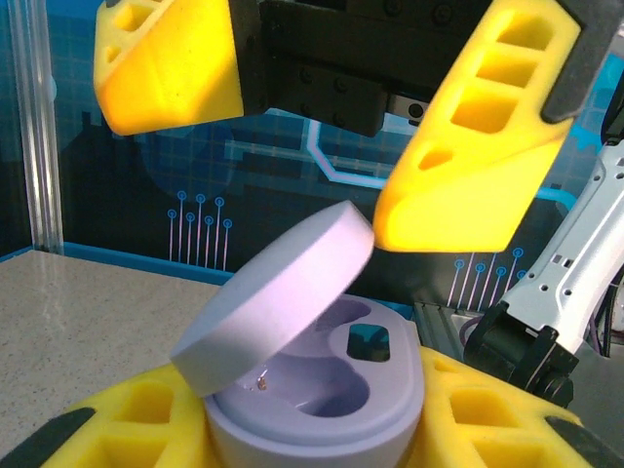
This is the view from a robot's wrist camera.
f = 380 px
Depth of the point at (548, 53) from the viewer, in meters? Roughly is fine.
It's about 0.08 m away.

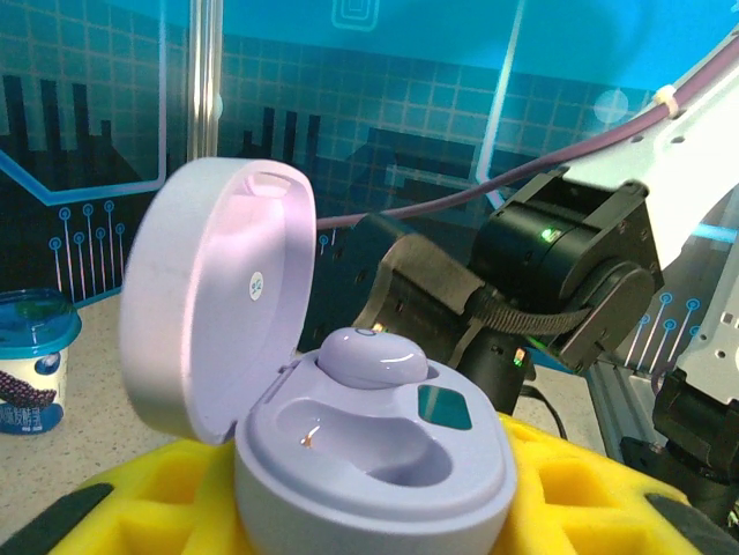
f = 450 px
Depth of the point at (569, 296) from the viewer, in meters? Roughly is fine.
It's about 0.20 m away.

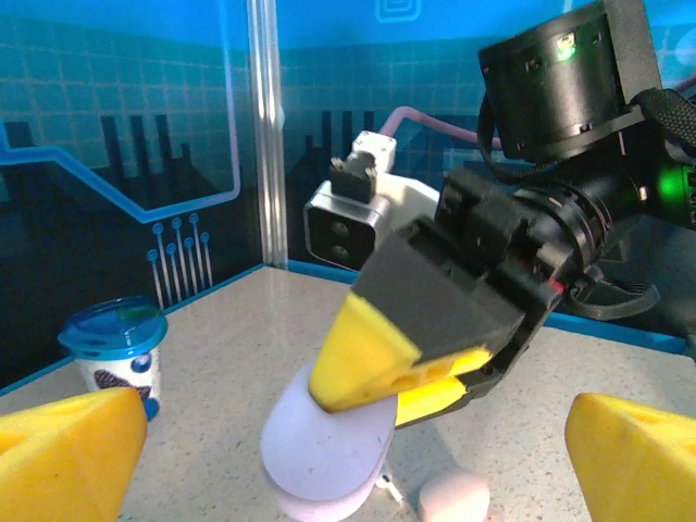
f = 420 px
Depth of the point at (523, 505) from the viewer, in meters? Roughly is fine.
It's about 0.34 m away.

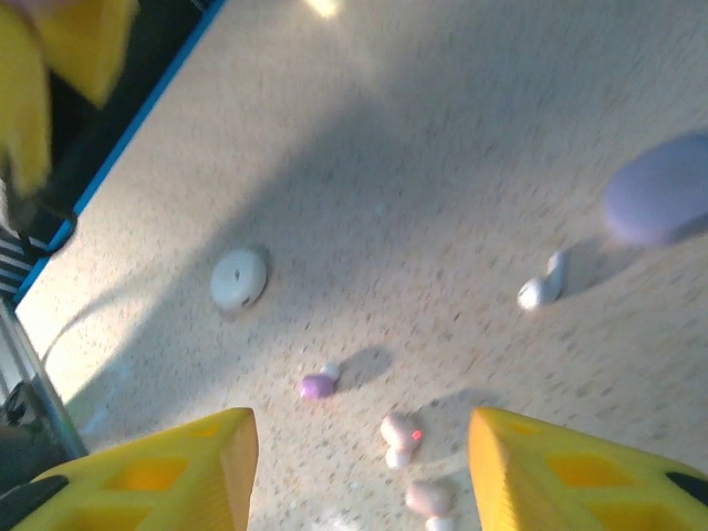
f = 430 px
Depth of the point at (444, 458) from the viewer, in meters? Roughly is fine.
It's about 0.21 m away.

